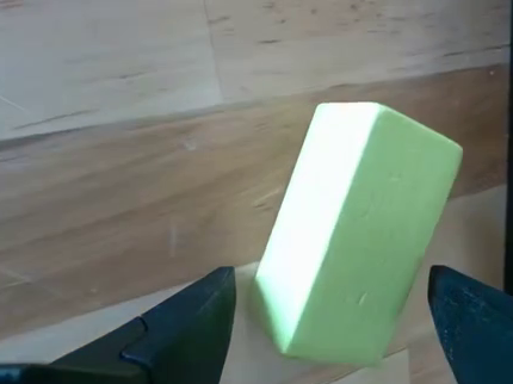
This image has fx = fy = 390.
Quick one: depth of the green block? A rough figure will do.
0.08 metres

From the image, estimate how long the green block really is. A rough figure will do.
0.06 metres

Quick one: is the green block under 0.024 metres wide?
no

